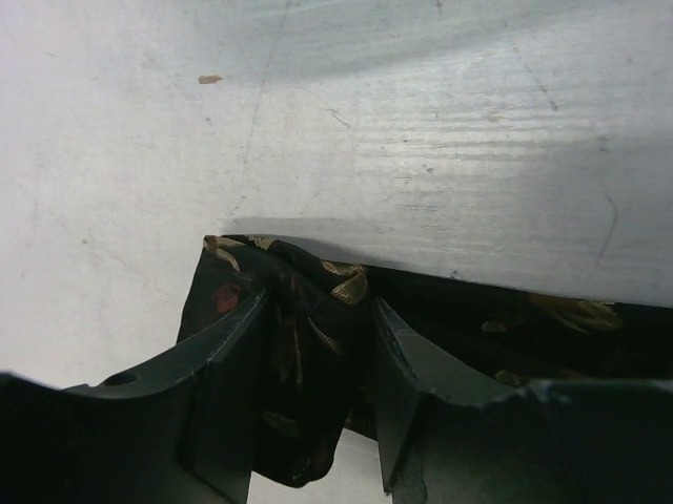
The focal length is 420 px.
* **measured depth of point (229, 464):** 4 inches
* **point (653, 208) distance from viewpoint:** 4 inches
* **point (237, 360) depth from viewpoint:** 4 inches
* **measured distance point (237, 360) to point (221, 159):** 4 inches
* **point (221, 159) or point (18, 158) in front:** point (221, 159)
* **point (233, 242) depth:** 6 inches
